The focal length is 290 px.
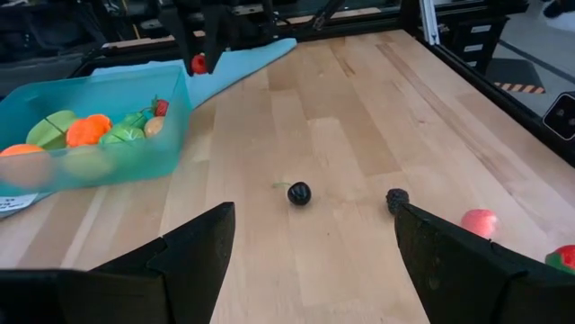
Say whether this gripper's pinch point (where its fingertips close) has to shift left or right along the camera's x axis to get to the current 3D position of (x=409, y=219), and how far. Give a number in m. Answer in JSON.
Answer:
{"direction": "right", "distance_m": 0.029}

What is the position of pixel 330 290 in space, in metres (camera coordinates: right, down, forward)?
(0.034, 0.107, 0.247)

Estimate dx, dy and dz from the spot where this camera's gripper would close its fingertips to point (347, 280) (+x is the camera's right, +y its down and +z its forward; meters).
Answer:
(0.040, 0.081, 0.143)

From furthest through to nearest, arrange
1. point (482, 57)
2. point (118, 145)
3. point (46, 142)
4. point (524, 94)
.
point (524, 94) > point (482, 57) > point (46, 142) > point (118, 145)

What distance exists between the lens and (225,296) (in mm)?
250

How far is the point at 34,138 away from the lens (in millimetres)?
393

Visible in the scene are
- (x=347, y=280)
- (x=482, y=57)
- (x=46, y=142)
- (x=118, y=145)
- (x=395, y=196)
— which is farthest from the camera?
(x=482, y=57)

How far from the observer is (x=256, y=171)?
36.1cm

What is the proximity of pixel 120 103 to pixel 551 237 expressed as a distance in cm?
58.6

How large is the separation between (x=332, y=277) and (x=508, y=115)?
34.8 centimetres

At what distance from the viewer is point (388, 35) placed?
641mm

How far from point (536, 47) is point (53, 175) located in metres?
3.06

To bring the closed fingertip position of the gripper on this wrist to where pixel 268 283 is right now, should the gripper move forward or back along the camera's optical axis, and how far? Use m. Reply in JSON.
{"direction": "forward", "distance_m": 0.147}

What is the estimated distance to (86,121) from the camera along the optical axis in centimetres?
40.4

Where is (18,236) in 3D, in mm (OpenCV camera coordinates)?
(-299, 78, 317)

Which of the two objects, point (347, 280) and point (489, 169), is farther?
point (489, 169)

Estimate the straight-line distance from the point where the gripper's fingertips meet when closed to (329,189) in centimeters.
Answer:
22.3

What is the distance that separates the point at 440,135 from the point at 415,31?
1.225 feet

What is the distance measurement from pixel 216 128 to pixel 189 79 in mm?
175

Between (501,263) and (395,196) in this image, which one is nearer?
(501,263)

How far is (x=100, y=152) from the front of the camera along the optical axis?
12.86 inches

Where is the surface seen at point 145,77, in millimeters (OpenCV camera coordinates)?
(-230, -139, 461)

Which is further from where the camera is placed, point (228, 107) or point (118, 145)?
point (228, 107)

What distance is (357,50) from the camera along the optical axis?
0.59 meters

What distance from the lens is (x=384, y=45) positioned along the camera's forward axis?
0.60 metres

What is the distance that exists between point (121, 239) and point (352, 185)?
0.836ft

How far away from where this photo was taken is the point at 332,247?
277 millimetres
